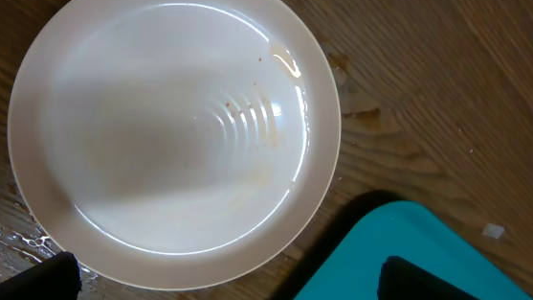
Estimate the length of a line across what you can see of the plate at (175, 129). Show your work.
Physical size ≈ 18.6 cm
Edges: (8, 138), (340, 138)
Size in the image = 340 - 8 = 332 px
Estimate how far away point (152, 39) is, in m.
0.173
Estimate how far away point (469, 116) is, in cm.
25.6
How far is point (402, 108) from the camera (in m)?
0.238
